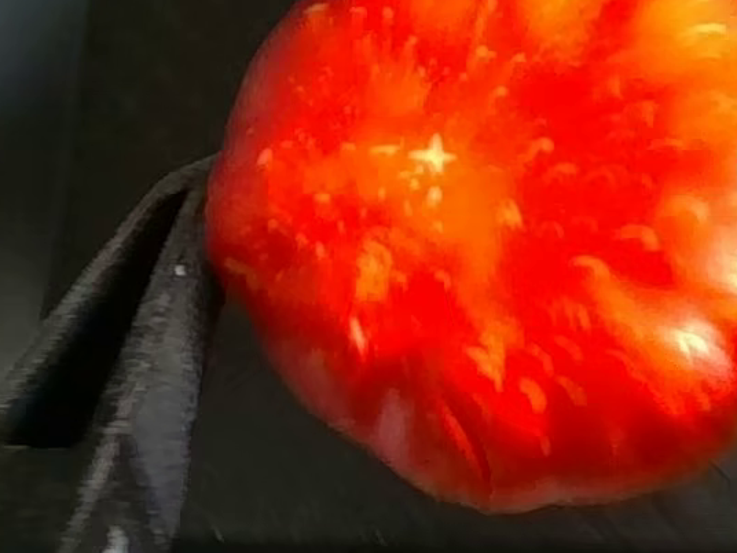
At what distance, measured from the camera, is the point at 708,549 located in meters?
0.183

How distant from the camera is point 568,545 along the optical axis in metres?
0.188

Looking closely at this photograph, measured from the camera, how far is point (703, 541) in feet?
0.602

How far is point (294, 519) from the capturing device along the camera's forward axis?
200 millimetres

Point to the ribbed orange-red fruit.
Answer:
[527,191]

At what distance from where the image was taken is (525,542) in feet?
0.621

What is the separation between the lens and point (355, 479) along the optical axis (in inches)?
7.83

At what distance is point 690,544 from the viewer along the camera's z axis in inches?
7.23

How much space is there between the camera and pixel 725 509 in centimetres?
18.4
